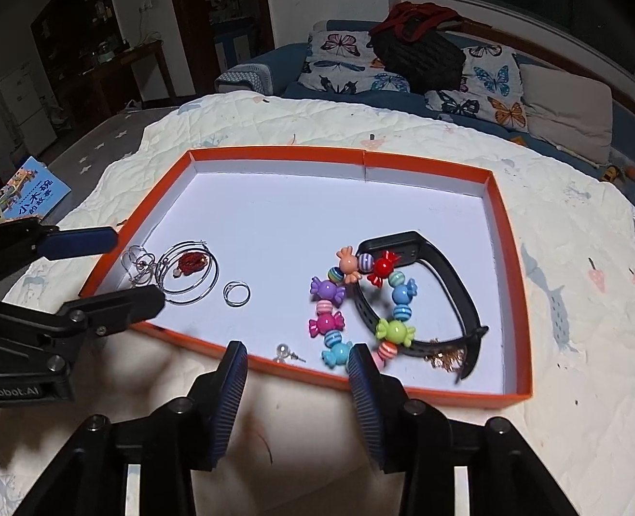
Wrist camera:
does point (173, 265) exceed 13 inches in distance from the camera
Nope.

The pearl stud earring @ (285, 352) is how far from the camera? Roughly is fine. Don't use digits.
Six inches.

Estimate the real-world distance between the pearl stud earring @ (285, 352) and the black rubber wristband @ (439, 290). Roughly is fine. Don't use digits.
Four inches.

